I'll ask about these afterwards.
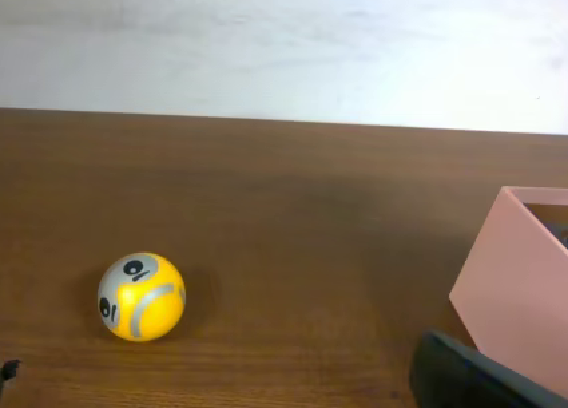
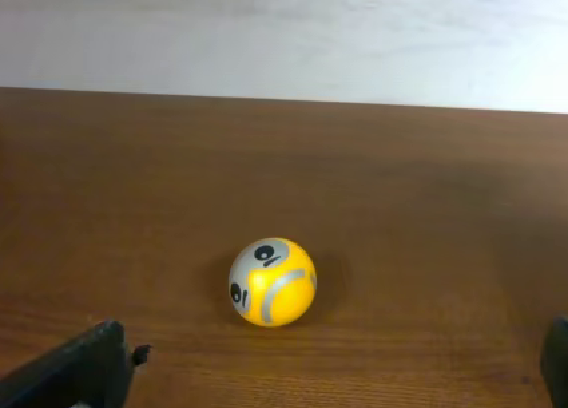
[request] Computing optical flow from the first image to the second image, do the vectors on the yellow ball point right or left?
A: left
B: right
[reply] B
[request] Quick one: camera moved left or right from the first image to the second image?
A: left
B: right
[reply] A
